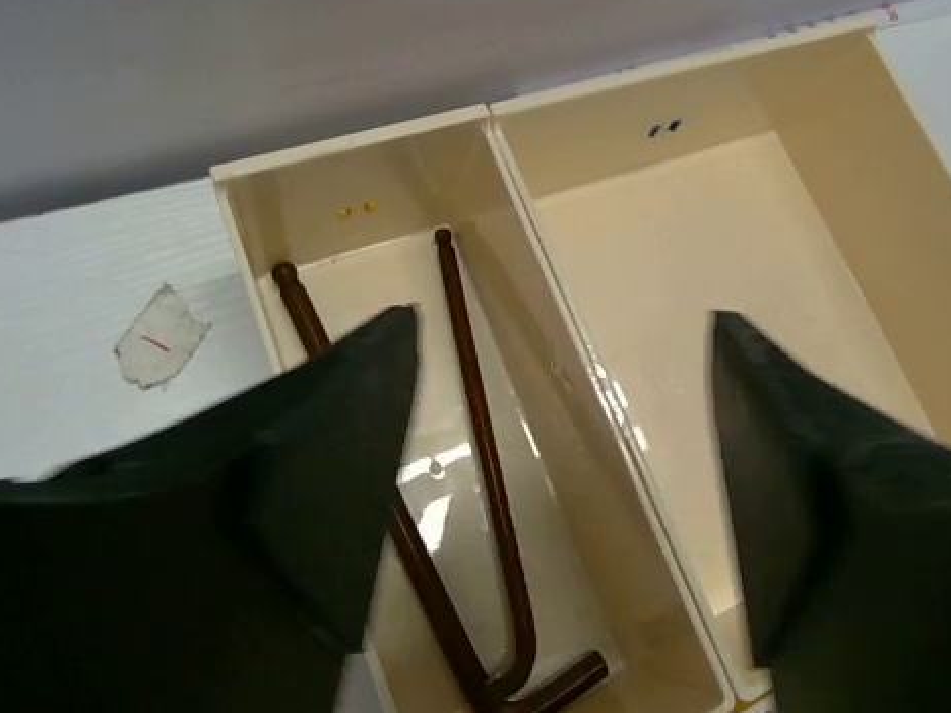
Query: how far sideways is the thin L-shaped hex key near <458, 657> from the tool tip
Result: 3.3cm left, approximately.
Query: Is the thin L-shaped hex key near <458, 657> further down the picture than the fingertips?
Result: Yes.
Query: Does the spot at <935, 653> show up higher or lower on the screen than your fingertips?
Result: In the image, the spot at <935, 653> appears lower than the fingertips.
